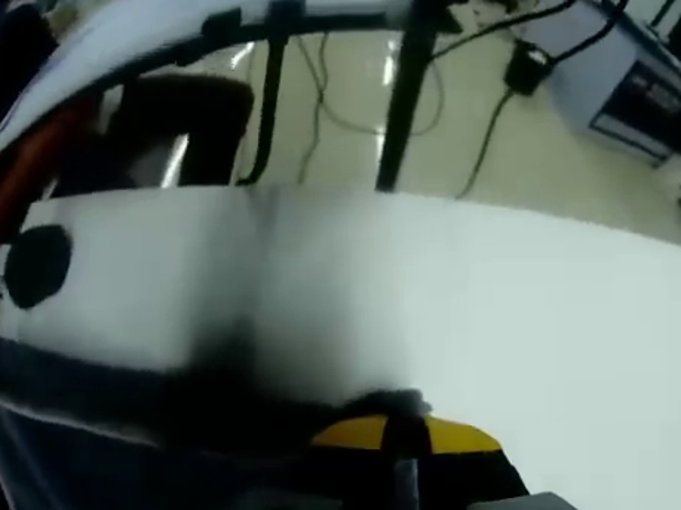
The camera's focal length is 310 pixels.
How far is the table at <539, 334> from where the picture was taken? Approximately 6.4 inches.
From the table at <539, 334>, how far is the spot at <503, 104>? Approximately 67.9 inches.
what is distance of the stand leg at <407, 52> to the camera Approximately 10.9 inches.
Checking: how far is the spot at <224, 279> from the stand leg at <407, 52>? Approximately 11.1 inches.
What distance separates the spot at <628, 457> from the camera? Approximately 4.6 inches.
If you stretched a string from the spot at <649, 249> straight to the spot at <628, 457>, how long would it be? Approximately 7.7 inches.
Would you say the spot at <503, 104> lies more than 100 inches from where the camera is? No.
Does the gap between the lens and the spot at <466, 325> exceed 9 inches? No.
